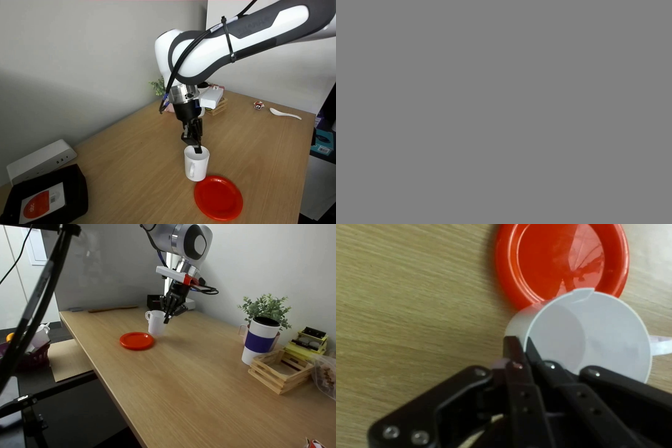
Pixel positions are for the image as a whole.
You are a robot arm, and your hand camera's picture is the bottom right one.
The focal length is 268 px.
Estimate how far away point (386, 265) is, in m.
0.235
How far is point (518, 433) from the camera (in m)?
0.076
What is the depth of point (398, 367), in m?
0.234
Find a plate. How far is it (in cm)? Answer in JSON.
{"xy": [544, 259], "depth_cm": 25.5}
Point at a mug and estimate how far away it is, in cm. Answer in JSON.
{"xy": [617, 331], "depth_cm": 18.9}
